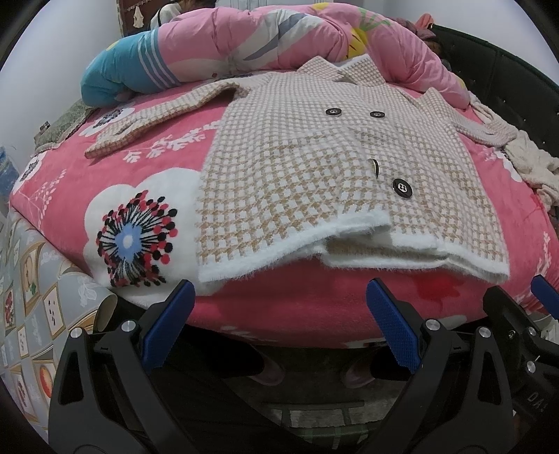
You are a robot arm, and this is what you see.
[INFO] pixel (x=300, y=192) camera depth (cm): 20
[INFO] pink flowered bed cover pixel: (x=157, y=161)
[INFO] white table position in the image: No white table visible
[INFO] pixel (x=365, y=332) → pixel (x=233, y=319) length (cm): 14
